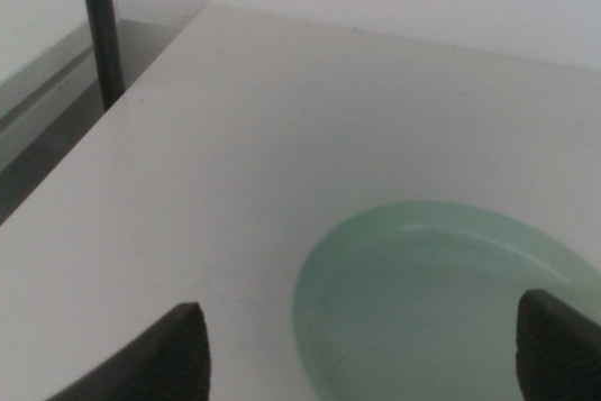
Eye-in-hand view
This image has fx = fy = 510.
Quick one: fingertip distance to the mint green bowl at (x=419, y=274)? 0.185 meters
